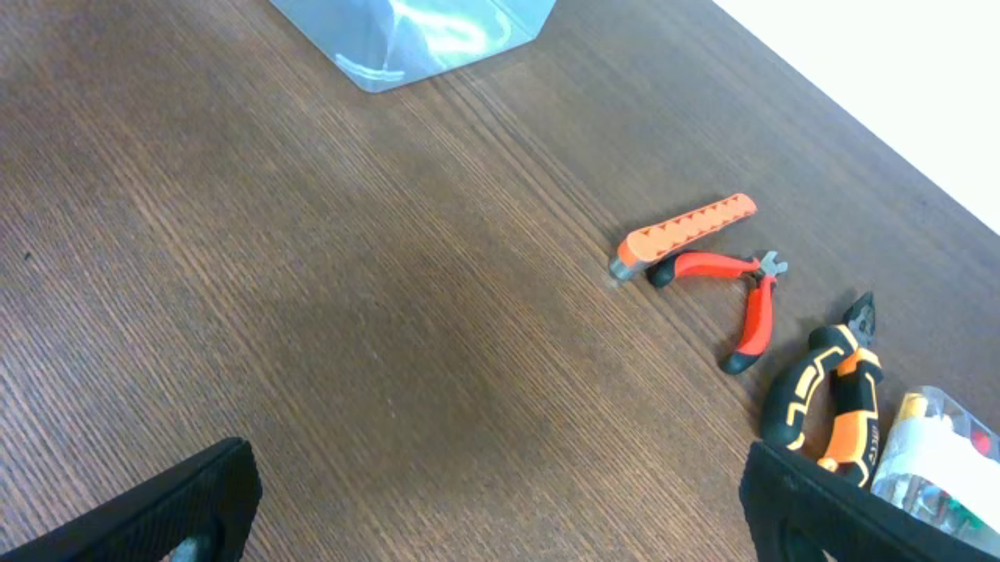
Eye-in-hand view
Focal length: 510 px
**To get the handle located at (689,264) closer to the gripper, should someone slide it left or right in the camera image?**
left

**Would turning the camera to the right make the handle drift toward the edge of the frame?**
no

